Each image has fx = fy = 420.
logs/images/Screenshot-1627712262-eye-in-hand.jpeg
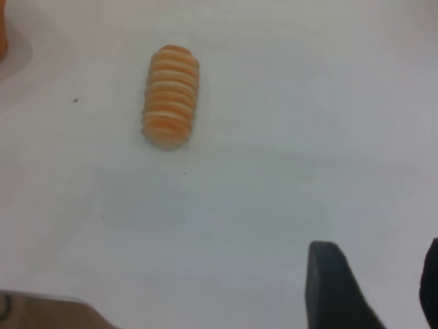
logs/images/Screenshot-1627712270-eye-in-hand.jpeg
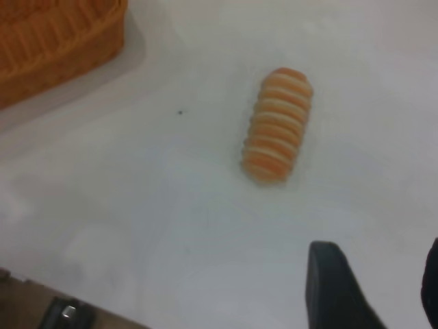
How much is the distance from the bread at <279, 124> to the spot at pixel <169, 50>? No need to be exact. 0.21 meters
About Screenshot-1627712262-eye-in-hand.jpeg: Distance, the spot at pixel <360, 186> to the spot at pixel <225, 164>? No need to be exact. 0.16 meters
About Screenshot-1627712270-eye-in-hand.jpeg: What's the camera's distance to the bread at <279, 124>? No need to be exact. 0.46 meters
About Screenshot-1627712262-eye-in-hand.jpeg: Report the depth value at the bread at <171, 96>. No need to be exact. 0.49 meters
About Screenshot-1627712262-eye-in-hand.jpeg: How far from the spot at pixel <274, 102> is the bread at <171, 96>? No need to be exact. 0.14 meters
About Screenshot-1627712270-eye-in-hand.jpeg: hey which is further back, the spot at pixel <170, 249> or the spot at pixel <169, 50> the spot at pixel <169, 50>
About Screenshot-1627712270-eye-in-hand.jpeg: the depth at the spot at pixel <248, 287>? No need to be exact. 0.43 meters
